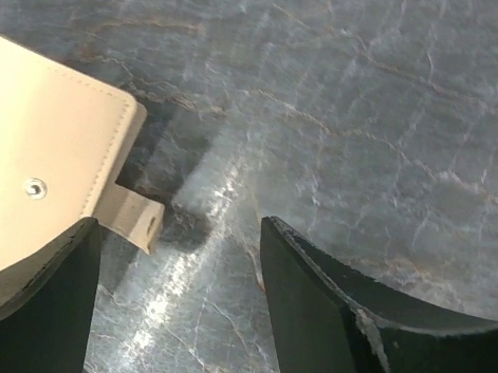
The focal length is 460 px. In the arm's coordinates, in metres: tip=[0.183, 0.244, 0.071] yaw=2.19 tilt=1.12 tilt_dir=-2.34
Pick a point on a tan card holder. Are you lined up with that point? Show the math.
Tan card holder: pixel (32, 130)
Spot straight below the gripper: (230, 237)
Gap right in the picture ≈ -0.060 m
Gap up in the picture ≈ 0.039 m
Picture right, in the arm's axes = (cos(yaw), sin(yaw)) = (cos(2.19), sin(2.19)) = (-0.580, 0.814)
Picture up, in the arm's axes = (-sin(yaw), cos(yaw)) = (-0.814, -0.580)
Move = gap right × picture right + gap up × picture up = -0.060 × (-0.580, 0.814) + 0.039 × (-0.814, -0.580) = (0.003, -0.071) m
Target = tip + move = (0.183, 0.244) + (0.003, -0.071) = (0.186, 0.173) m
Length of the move = √(0.003² + (-0.071)²) = 0.071 m
Lined up (within 0.02 m)? 0.071 ≥ 0.02, so no
